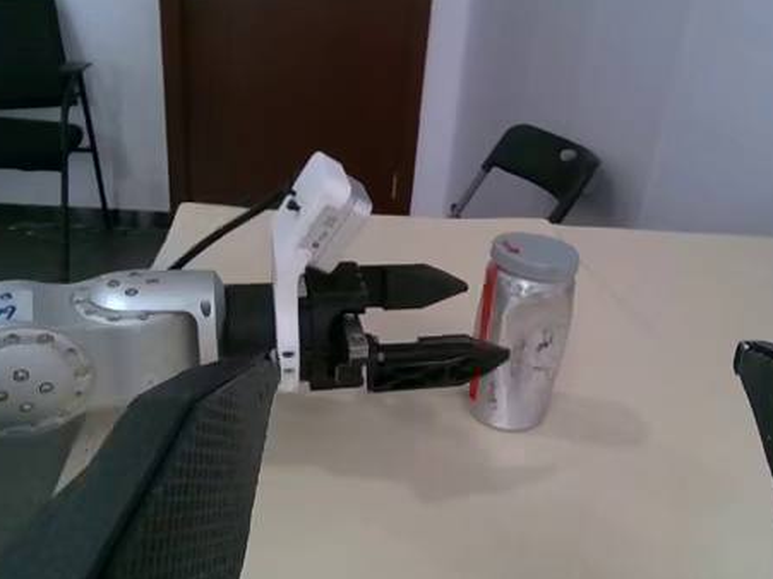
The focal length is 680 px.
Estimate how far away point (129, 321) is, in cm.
28.8
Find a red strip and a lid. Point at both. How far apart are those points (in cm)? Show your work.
Red strip: pixel (491, 273), depth ≈ 38.0 cm
Lid: pixel (544, 259), depth ≈ 37.3 cm
Offset across the image ≈ 3.0 cm
Depth offset = 38.0 - 37.3 = 0.7 cm
Total distance = √(offset across the image² + depth offset²) = √(3.0² + 0.7²) = 3.1 cm
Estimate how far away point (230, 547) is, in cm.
7.9
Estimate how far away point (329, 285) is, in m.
0.33
